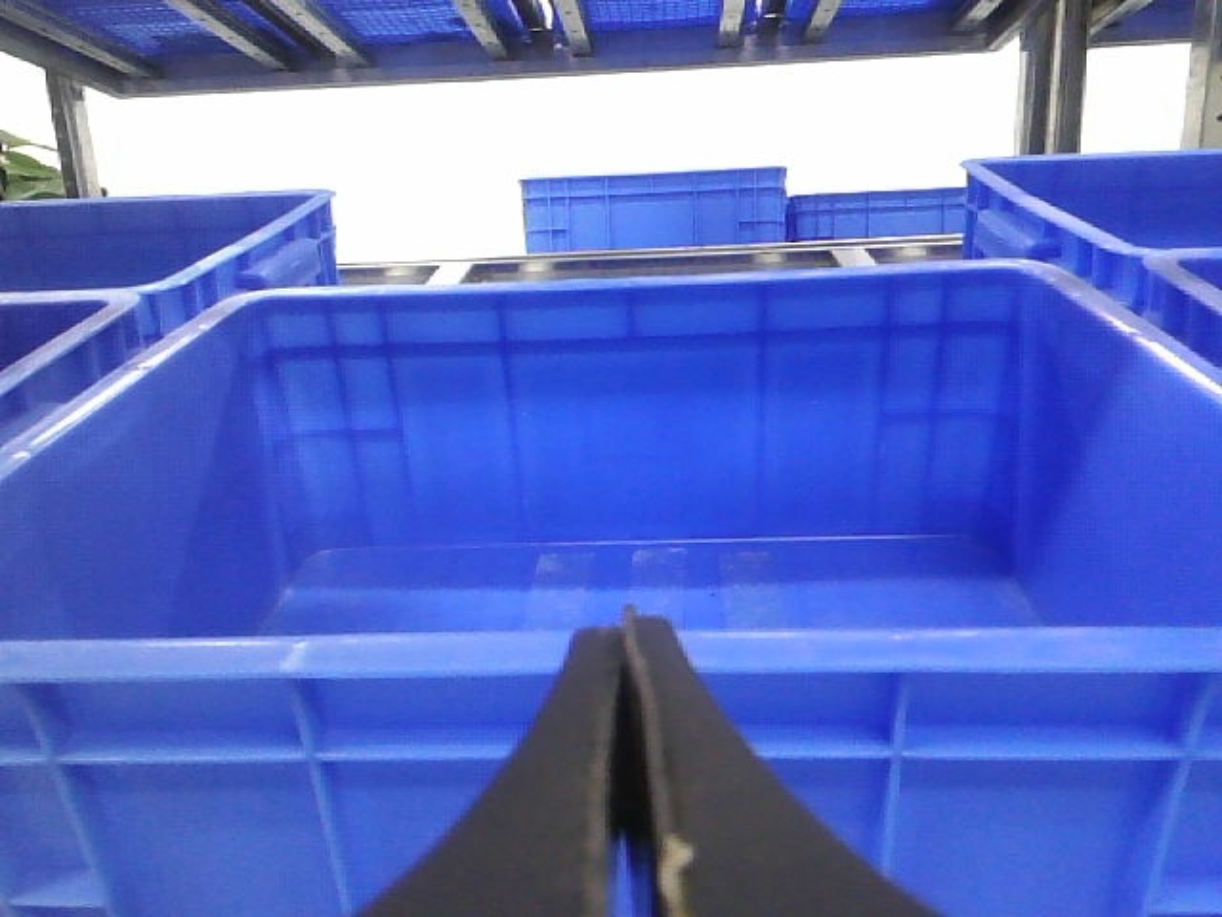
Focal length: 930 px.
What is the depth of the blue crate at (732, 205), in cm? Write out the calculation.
Actual size ≈ 39.7 cm
Opposite edges: (525, 216), (782, 204)
Size in the image = √((782 - 525)² + (216 - 204)²) = 257 px
Depth = focal length × actual size / size in the image = 930 × 39.7 / 257 = 143.7 cm
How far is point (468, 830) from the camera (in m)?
0.073
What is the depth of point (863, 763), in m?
0.218
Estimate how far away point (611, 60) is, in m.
1.963
